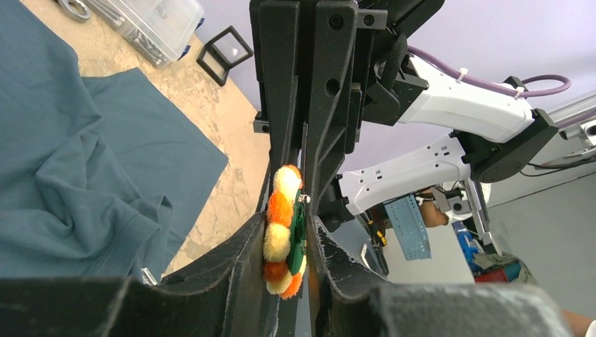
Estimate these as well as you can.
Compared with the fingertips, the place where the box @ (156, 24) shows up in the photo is higher.
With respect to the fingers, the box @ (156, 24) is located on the left.
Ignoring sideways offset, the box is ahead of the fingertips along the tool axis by 39 cm.
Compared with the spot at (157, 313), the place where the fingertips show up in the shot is higher.
